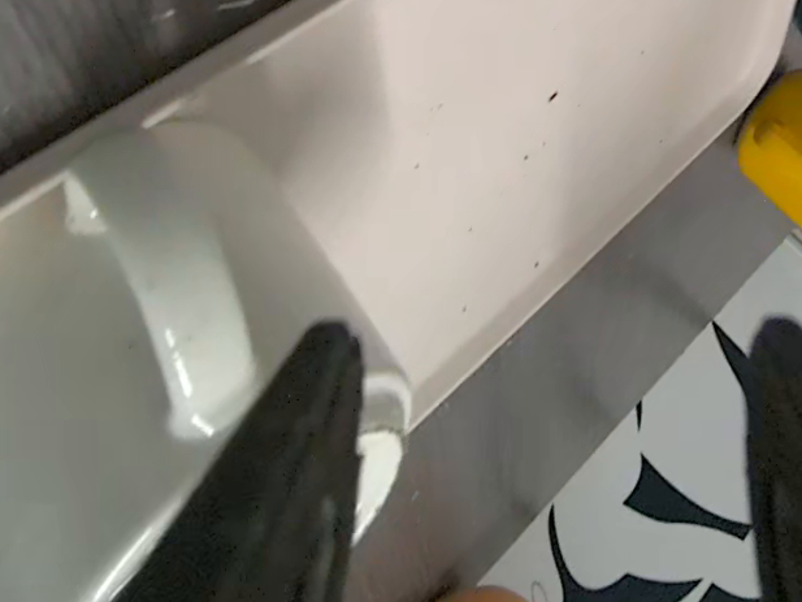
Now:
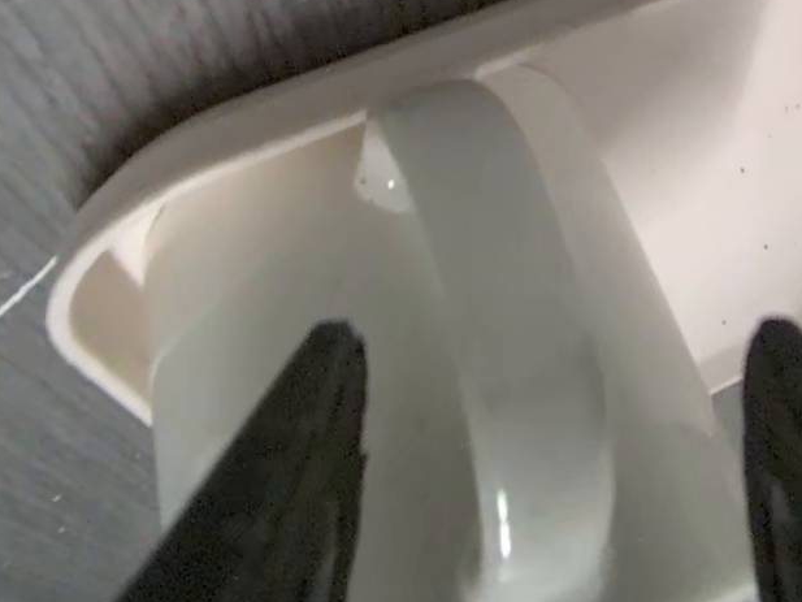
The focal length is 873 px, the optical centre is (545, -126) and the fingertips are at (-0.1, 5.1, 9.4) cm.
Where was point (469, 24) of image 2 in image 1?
[136, 98]
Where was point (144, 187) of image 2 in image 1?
out of view
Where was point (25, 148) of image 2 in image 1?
out of view
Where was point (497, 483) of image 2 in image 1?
[162, 325]
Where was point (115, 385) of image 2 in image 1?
out of view
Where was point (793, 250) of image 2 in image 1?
[497, 227]
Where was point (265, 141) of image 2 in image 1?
out of view
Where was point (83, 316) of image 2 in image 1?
out of view
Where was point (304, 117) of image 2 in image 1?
[17, 189]
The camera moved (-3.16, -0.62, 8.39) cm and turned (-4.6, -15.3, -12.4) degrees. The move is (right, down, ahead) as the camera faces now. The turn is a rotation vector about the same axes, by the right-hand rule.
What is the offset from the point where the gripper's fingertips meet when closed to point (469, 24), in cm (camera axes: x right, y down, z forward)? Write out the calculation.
In image 1: (136, 98)
Lens distortion: small
With the camera's turn undone = (136, 98) rotated by (4.6, 15.3, 12.4) degrees = (369, -51)
Shift in x = 369 − 469 = -100 px
Pixels from centre = 369 − 545 = -176 px
Depth = (focal length × move right − pixels from centre × move ahead) / shift = (873 × (-3.16) − (-176) × 8.39) / (-100) = (-2758.68 − (-1476.64)) / (-100) = -1282.04 / (-100) = 12.8 cm
Right of the camera ≈ -1.1 cm
Down from the camera ≈ 2.0 cm
Offset = (right, down, depth) − fingertips = (-1.1, 2.0, 12.8) − (-0.1, 5.1, 9.4) = (-1.0, -3.1, 3.4) cm
Between the fingers? no
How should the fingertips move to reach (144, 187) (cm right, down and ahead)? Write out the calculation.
In image 1: out of view, so can't triangulate
Depth by eye ≈ 12.1 cm
Right of the camera ≈ -5.6 cm
Down from the camera ≈ 4.1 cm
Offset = (right, down, depth) − fingertips = (-5.6, 4.1, 12.1) − (-0.1, 5.1, 9.4) = (-5.5, -1.0, 2.7) cm
Between the fingers? no
